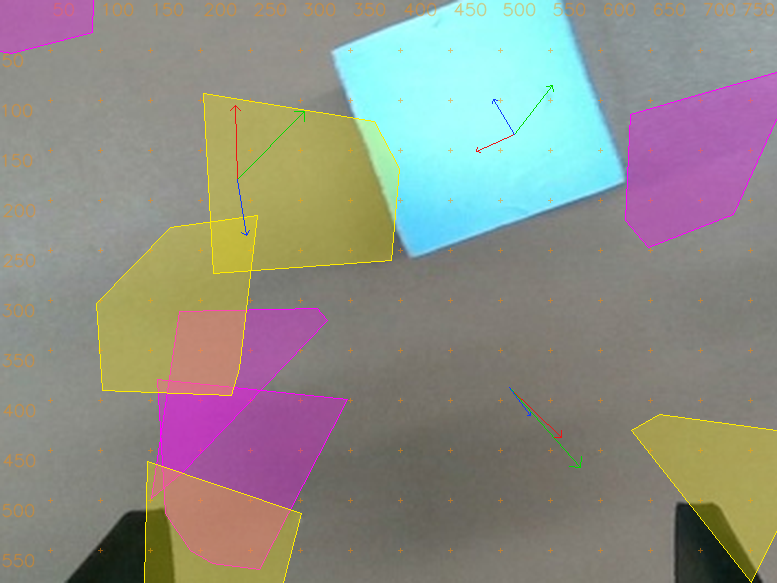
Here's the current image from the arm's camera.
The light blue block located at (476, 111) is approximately 6.1 centimetres in width.
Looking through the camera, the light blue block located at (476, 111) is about 22.5 centimetres away.
